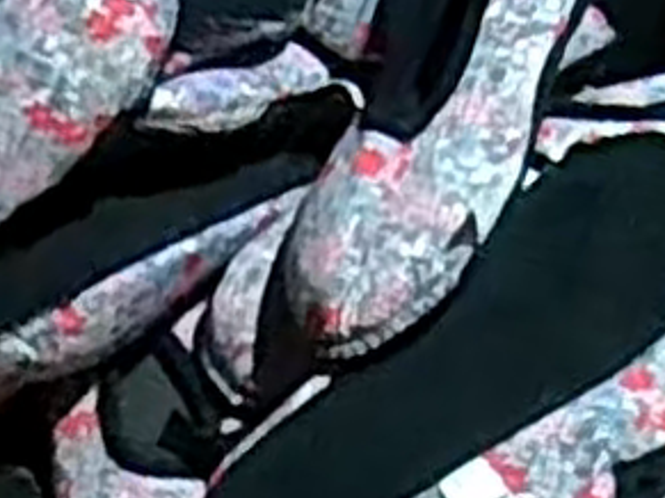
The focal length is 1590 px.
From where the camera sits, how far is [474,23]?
2.239 feet

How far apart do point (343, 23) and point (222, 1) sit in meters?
0.066

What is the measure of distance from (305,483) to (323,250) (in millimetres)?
95

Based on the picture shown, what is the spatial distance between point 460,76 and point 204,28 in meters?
0.110

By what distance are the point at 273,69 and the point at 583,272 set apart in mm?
166

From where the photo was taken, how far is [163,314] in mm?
675

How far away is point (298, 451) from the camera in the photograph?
642 millimetres

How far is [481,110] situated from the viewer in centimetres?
65.8

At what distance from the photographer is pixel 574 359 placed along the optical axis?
2.294ft

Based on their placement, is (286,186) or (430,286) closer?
(430,286)

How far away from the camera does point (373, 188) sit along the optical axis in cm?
65.2

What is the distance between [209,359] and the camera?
2.283ft

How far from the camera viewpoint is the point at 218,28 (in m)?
0.678

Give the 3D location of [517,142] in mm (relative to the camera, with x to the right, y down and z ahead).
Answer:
(77, -44, 658)

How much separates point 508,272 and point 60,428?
20.4cm

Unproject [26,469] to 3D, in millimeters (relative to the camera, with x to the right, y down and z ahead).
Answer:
(-131, 95, 692)

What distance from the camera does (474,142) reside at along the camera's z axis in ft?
2.134

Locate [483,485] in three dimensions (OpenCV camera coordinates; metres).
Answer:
(0.060, 0.093, 0.625)

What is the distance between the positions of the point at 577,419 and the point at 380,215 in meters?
0.114
